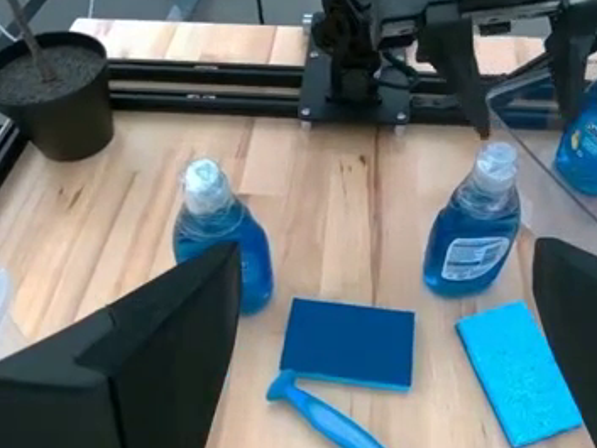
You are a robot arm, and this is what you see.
Input: Work out how long the dark blue rectangular sponge near (347, 345) is. Measure in millimeters. Answer in a sentence.
Output: I'd guess 103 mm.
Input: Say the depth of the light blue sponge near (509, 352). Measure in millimeters. Tell me briefly.
Output: Approximately 439 mm.
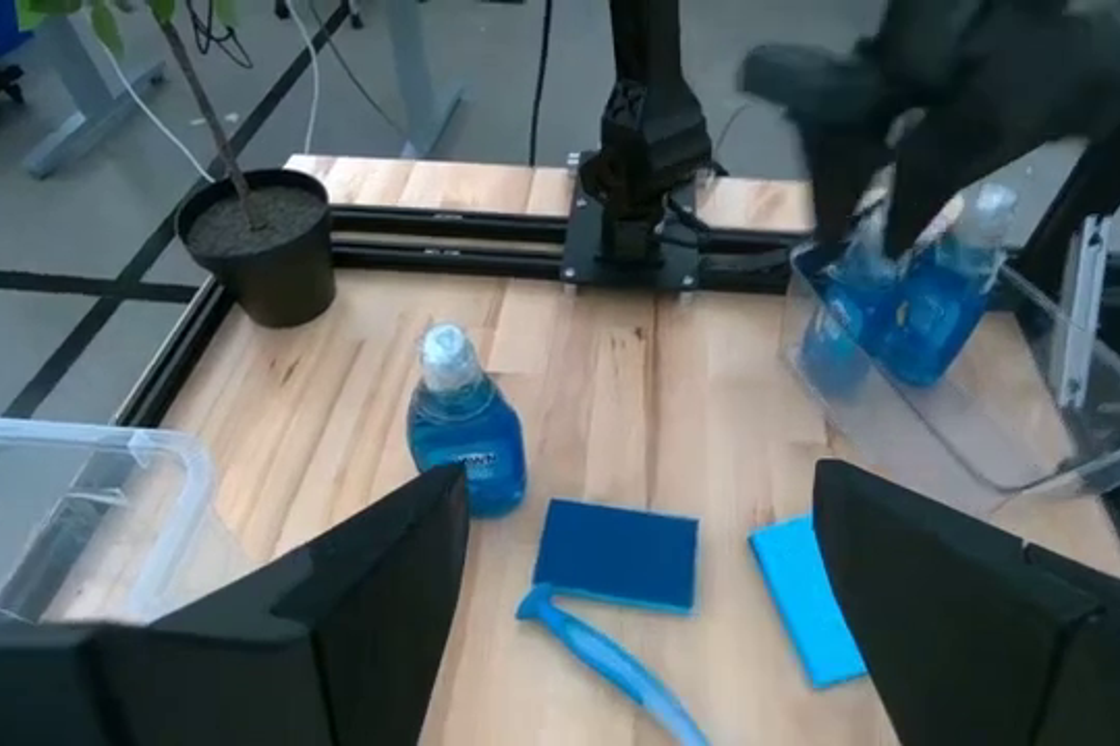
Input: Work out how long the soap bottle near (851, 322) is. Measure in millimeters. Answer in a sentence.
Output: I'd guess 141 mm.
Input: Say the depth of the dark blue rectangular sponge near (614, 550). Measure in millimeters. Tell me briefly.
Output: Approximately 450 mm.
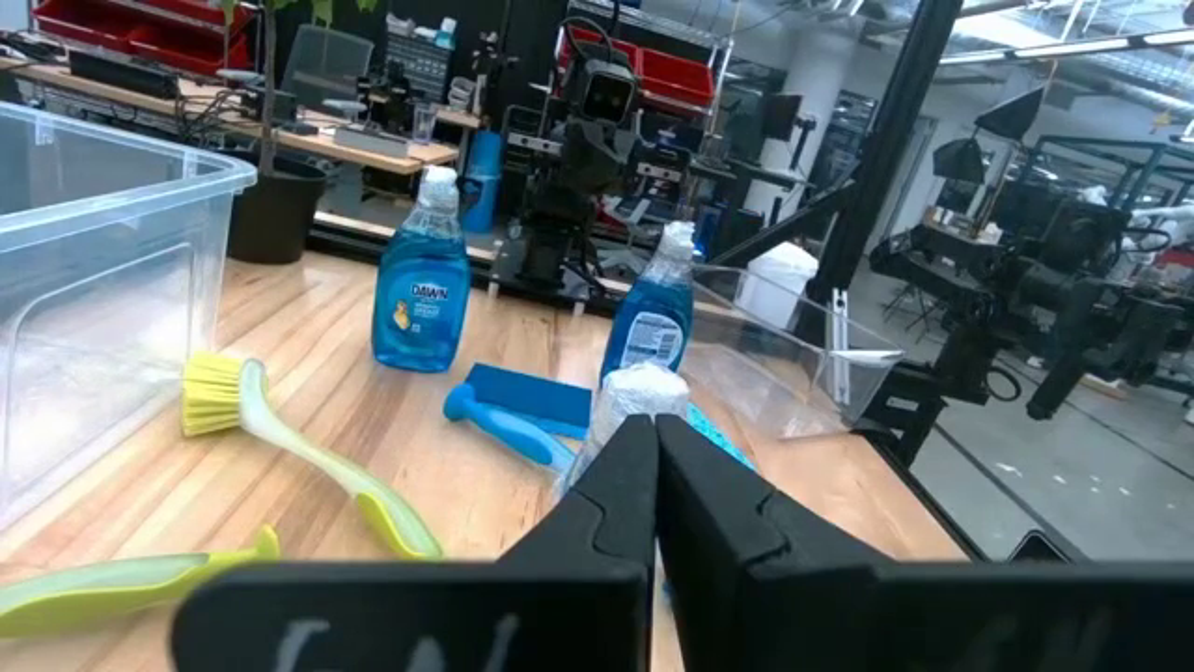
Input: Work out how long the bottle near (420, 299) is. Measure in millimeters. Answer in a sentence.
Output: I'd guess 167 mm.
Input: Say the depth of the yellow-green brush near (226, 402). Measure in millimeters. Tell me briefly.
Output: Approximately 360 mm.
